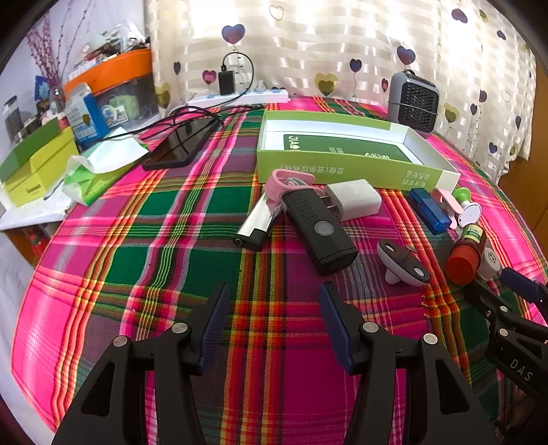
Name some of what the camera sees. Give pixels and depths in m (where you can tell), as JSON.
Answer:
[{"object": "orange-lidded bin", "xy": [116, 86]}, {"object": "phone", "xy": [178, 147], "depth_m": 0.255}, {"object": "tissue pack", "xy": [103, 168], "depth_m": 0.197}, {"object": "open green box", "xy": [346, 151]}, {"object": "silver lighter", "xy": [254, 222], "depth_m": 0.151}, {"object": "white charger", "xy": [356, 201], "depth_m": 0.155}]

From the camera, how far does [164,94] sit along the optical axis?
1.340 ft

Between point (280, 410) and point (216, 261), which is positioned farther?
point (216, 261)

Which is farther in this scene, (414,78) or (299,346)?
(414,78)

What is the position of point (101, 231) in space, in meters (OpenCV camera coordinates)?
(-0.174, -0.002, 0.162)

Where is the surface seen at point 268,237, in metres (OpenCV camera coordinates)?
(-0.003, 0.003, 0.150)

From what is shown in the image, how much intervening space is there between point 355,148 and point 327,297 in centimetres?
23.4

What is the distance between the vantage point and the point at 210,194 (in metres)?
0.191

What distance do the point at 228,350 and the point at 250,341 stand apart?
0.013 meters

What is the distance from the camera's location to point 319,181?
19.4 centimetres

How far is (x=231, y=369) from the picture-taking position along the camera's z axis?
0.092 metres

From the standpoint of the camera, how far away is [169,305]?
116mm

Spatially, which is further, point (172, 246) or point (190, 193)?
point (190, 193)

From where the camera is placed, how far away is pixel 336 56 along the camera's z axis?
414 millimetres

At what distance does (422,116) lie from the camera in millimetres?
297

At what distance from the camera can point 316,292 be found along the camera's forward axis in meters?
0.124

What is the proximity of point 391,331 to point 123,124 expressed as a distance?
647mm

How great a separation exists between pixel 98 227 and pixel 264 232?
0.582 feet
